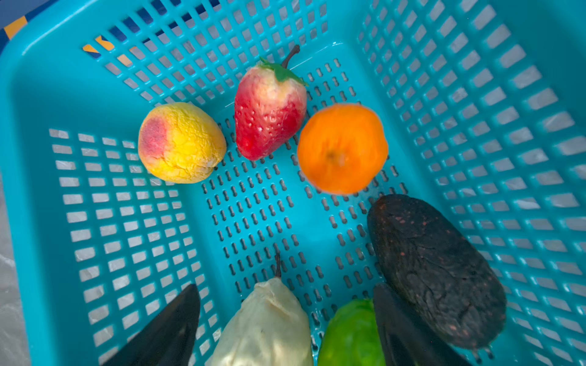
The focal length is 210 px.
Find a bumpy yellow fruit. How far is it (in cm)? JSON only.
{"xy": [182, 141], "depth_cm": 15.1}
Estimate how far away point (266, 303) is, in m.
0.14
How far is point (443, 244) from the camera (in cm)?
11.8
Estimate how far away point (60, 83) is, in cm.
13.6
